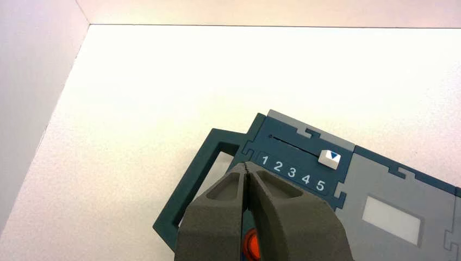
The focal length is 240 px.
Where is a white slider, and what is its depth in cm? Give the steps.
Pixel: (330, 159)
Edge pixels: (320, 154), (338, 162)
Span in pixels = √((338 - 320)² + (162 - 154)²) = 20 px
Actual span ≈ 1.8 cm
Depth = focal length × actual span / span in pixels = 240 × 1.8 / 20 = 21.6 cm
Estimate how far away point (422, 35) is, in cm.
44.4
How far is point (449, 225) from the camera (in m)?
0.213
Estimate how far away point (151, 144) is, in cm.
35.5
